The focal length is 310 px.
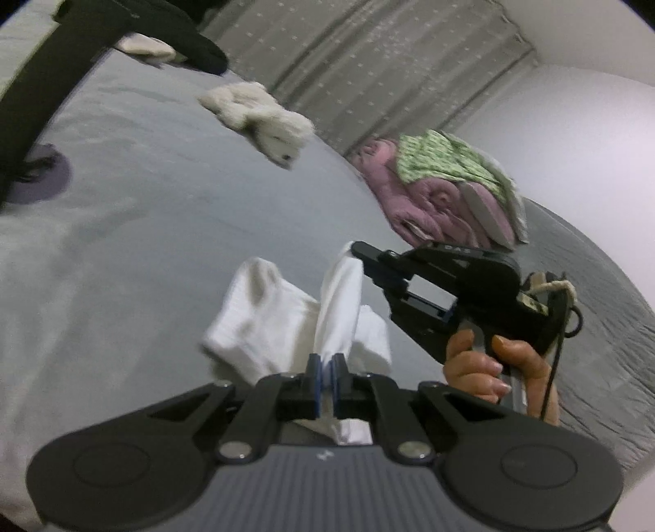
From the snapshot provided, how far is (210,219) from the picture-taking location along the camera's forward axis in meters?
0.29

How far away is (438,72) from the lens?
1.99 metres

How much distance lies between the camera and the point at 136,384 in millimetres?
138

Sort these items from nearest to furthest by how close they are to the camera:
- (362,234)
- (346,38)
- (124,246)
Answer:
1. (124,246)
2. (362,234)
3. (346,38)

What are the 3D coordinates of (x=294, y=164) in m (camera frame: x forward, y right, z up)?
(0.710, -0.076, 0.304)

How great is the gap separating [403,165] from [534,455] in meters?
1.33

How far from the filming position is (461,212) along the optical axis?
3.742 feet

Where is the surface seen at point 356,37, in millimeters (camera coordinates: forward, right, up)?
(1787, 243, 1957)

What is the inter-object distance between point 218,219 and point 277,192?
8.38 inches

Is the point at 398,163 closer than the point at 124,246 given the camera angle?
No

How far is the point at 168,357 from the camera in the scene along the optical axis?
0.540 feet

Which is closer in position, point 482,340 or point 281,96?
point 482,340

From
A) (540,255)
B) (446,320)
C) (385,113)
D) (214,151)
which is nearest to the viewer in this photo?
(446,320)

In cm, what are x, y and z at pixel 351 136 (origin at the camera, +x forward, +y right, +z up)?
(233.6, 21.5, 126.0)

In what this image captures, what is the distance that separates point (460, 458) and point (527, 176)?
2.05 metres

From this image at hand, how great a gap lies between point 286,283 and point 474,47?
2.90m

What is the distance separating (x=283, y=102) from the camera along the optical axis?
2.10 m

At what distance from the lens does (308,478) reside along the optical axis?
0.05m

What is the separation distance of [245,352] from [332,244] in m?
0.34

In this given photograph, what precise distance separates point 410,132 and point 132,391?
2.73m

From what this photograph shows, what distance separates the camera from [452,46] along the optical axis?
1.82 m

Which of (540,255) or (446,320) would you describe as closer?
(446,320)

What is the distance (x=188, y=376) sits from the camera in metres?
0.17
